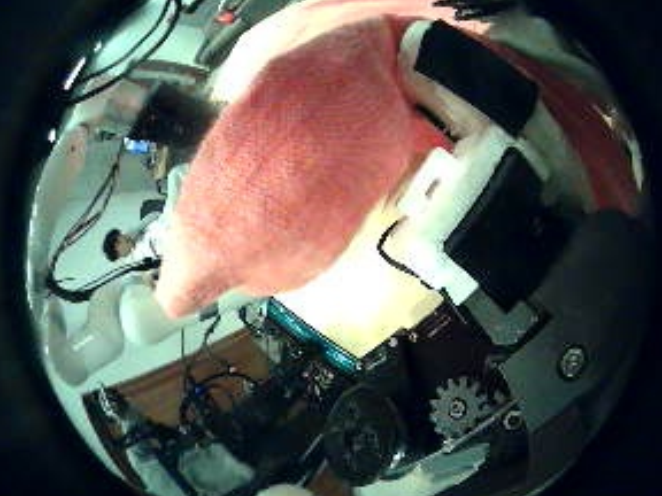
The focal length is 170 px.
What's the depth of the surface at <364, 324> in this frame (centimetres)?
22.4

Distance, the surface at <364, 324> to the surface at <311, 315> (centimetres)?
9.4

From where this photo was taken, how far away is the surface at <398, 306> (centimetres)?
19.4

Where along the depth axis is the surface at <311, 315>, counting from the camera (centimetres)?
27.6

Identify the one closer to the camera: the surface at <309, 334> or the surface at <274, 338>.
surface at <309, 334>

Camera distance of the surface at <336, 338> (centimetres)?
25.4

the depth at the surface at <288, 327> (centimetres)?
39.9

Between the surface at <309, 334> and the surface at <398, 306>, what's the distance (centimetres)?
24.8

